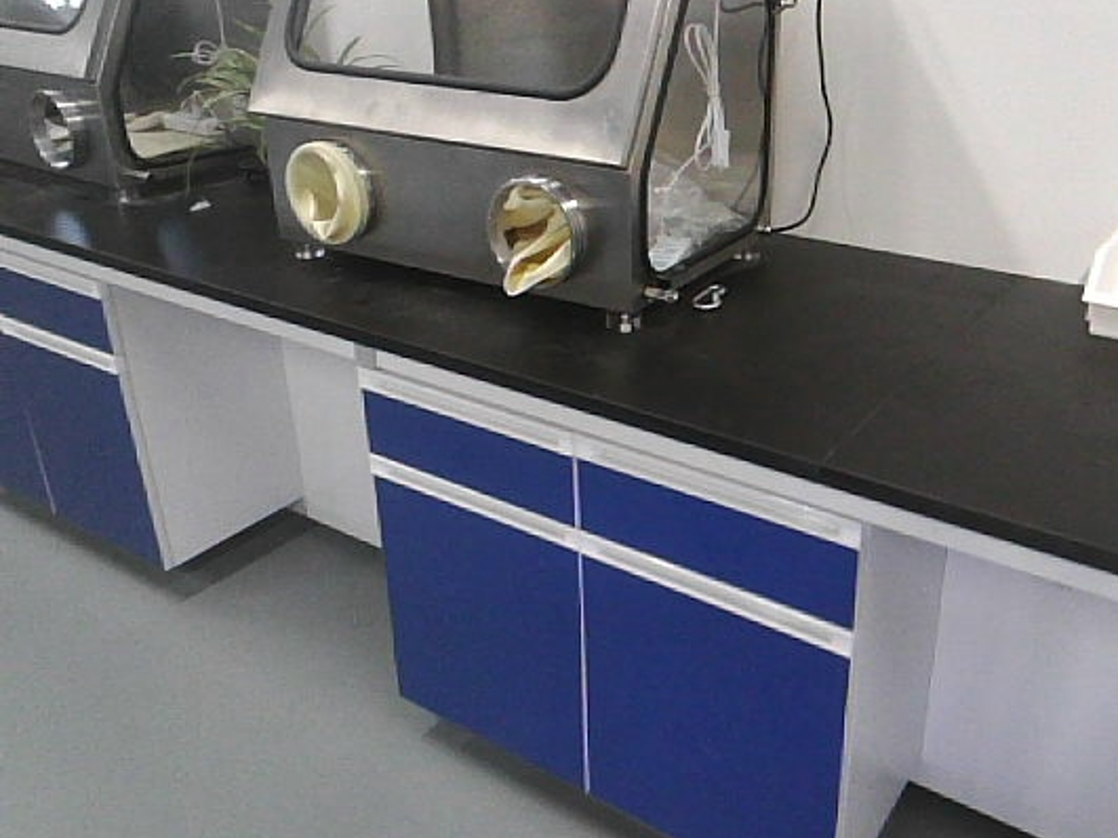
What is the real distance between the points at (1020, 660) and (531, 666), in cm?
74.0
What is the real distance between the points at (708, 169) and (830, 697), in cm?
105.2
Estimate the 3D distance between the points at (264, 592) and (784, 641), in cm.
134.1
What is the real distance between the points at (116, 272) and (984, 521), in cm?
163.9
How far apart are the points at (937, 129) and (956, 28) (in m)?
0.155
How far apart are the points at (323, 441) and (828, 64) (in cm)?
135.5
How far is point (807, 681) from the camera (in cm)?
130.7
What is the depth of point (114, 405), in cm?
208.0
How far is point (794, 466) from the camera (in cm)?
119.5
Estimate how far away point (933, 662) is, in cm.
160.9
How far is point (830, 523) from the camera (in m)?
1.200
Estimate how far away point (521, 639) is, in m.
1.607
